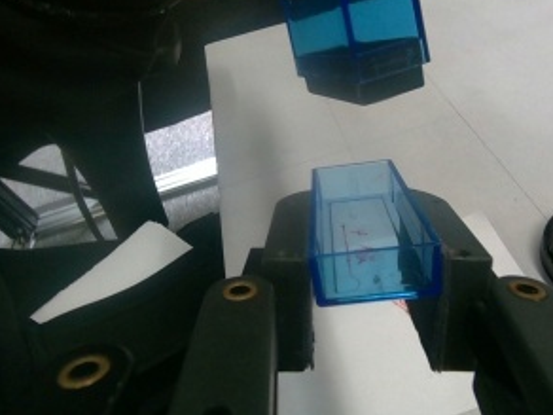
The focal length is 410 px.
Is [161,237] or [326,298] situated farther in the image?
[161,237]

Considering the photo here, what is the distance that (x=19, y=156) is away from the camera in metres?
1.346

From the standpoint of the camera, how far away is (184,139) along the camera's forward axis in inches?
58.43

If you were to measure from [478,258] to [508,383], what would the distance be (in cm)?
2.1

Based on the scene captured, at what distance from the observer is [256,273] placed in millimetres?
80

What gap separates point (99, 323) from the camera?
279 mm

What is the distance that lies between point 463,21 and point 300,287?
414mm

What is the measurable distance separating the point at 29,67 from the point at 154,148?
120.6cm

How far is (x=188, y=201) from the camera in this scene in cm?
128.1

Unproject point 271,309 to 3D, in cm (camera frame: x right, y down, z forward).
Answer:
(-0.1, 1.7, 6.8)

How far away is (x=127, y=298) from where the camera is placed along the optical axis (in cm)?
29.3

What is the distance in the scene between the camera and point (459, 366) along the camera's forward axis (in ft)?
0.248

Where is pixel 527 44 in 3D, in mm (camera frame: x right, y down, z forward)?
(223, -145, 341)

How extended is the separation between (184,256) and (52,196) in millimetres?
1378

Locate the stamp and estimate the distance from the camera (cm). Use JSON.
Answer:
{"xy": [356, 33], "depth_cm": 9.5}

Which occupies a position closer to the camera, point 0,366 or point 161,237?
point 0,366

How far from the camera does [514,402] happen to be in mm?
59

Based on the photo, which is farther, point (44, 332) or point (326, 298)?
point (44, 332)
